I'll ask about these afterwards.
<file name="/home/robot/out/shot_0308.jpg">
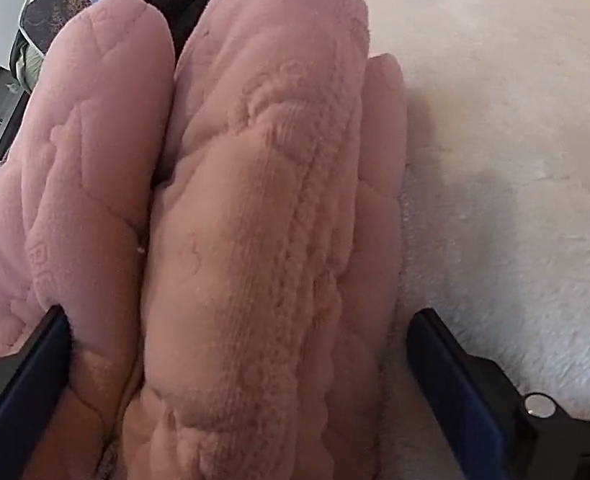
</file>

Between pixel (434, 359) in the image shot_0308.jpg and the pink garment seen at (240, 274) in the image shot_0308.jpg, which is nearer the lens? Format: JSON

{"value": "pink garment seen at (240, 274) in the image shot_0308.jpg"}

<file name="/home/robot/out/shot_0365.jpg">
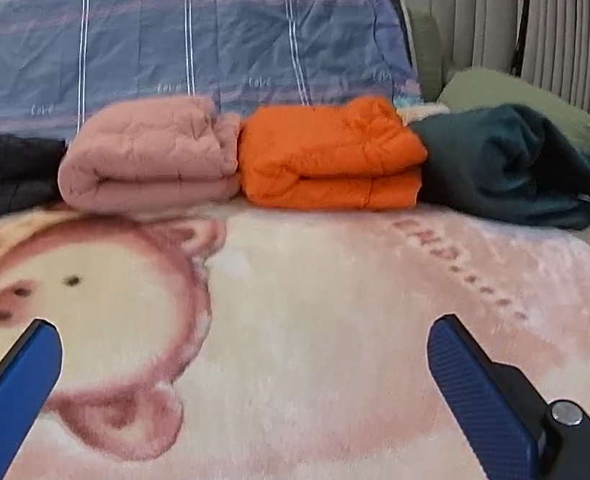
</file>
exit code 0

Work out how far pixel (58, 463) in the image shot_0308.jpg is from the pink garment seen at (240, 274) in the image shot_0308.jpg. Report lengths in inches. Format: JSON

{"value_in": 2.6}

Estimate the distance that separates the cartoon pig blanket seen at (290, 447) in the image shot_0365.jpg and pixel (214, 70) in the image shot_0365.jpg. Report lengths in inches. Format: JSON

{"value_in": 41.9}

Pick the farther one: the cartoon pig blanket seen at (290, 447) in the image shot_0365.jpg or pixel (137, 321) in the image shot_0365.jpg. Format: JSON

{"value": "pixel (137, 321) in the image shot_0365.jpg"}

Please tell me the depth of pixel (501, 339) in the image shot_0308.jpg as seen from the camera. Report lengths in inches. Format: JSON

{"value_in": 3.6}

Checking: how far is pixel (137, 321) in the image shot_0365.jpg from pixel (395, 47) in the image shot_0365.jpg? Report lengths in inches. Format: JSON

{"value_in": 46.2}

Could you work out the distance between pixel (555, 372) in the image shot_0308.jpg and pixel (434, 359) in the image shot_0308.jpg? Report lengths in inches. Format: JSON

{"value_in": 1.1}

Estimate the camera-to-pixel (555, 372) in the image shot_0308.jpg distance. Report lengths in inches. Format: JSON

{"value_in": 3.1}

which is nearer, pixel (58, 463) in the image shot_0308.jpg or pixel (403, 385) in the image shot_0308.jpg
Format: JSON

{"value": "pixel (58, 463) in the image shot_0308.jpg"}

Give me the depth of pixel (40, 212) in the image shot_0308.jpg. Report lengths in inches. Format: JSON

{"value_in": 3.4}

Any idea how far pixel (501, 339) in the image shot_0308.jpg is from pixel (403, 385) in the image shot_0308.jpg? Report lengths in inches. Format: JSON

{"value_in": 1.1}

